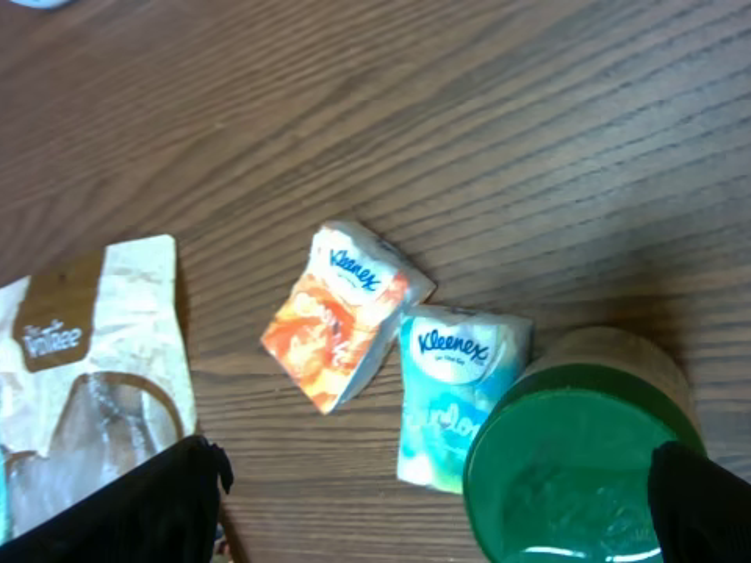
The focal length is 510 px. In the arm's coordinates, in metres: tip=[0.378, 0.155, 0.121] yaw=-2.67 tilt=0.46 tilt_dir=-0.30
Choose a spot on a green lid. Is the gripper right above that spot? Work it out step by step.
Green lid: pixel (573, 430)
Where the gripper would land: (510, 381)
Gap right in the image ≈ 0.019 m
Gap up in the image ≈ -0.009 m
Image right, in the arm's axes = (cos(yaw), sin(yaw)) = (cos(-2.67), sin(-2.67)) = (-0.891, -0.454)
Image up, in the arm's axes = (-sin(yaw), cos(yaw)) = (0.454, -0.891)
Move = gap right * image right + gap up * image up = 0.019 * (-0.891, -0.454) + (-0.009) * (0.454, -0.891) = (-0.021, -0.001) m
Target = tip + move = (0.378, 0.155) + (-0.021, -0.001) = (0.357, 0.154) m
Length of the move = sqrt((-0.021)^2 + (-0.001)^2) = 0.021 m
Lined up (within 0.02 m)? 0.021 >= 0.02, so no
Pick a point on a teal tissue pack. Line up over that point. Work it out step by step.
Teal tissue pack: pixel (467, 344)
Where the gripper would land: (510, 381)
Gap right in the image ≈ -0.028 m
Gap up in the image ≈ -0.002 m
Image right, in the arm's axes = (cos(yaw), sin(yaw)) = (cos(-2.67), sin(-2.67)) = (-0.891, -0.454)
Image up, in the arm's axes = (-sin(yaw), cos(yaw)) = (0.454, -0.891)
Move = gap right * image right + gap up * image up = -0.028 * (-0.891, -0.454) + (-0.002) * (0.454, -0.891) = (0.024, 0.014) m
Target = tip + move = (0.378, 0.155) + (0.024, 0.014) = (0.402, 0.169) m
Length of the move = sqrt(0.024^2 + 0.014^2) = 0.028 m
Already lined up (within 0.02 m)? 0.028 >= 0.02, so no
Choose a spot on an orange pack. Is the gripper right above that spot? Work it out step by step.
Orange pack: pixel (334, 326)
Where the gripper would land: (510, 381)
Gap right in the image ≈ -0.089 m
Gap up in the image ≈ -0.001 m
Image right, in the arm's axes = (cos(yaw), sin(yaw)) = (cos(-2.67), sin(-2.67)) = (-0.891, -0.454)
Image up, in the arm's axes = (-sin(yaw), cos(yaw)) = (0.454, -0.891)
Move = gap right * image right + gap up * image up = -0.089 * (-0.891, -0.454) + (-0.001) * (0.454, -0.891) = (0.079, 0.041) m
Target = tip + move = (0.378, 0.155) + (0.079, 0.041) = (0.457, 0.196) m
Length of the move = sqrt(0.079^2 + 0.041^2) = 0.089 m
Lined up (within 0.02 m)? 0.089 >= 0.02, so no
